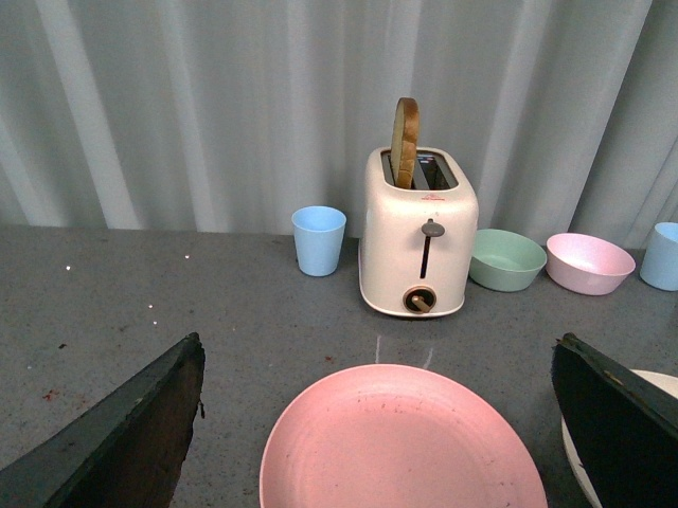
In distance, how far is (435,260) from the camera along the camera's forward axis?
49.2cm

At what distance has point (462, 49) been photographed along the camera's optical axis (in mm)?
599

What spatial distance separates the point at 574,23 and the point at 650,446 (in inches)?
25.99

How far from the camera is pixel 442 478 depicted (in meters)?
0.368

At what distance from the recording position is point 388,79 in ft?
1.982

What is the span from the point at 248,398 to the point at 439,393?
19.6 centimetres

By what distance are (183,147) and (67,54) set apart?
186 millimetres

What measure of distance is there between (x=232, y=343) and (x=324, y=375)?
0.118 m

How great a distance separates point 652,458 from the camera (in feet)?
0.234

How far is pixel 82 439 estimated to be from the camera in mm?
64

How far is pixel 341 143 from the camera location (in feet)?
2.224

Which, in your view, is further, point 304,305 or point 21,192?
point 21,192

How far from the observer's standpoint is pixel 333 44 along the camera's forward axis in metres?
0.591

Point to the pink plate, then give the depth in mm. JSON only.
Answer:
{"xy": [403, 446], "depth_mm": 395}

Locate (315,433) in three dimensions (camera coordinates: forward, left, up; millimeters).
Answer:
(401, 22, -165)

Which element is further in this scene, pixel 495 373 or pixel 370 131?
pixel 370 131

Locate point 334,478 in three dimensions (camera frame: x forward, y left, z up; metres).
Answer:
(0.365, 0.004, -0.190)

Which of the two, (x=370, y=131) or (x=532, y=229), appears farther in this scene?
(x=532, y=229)
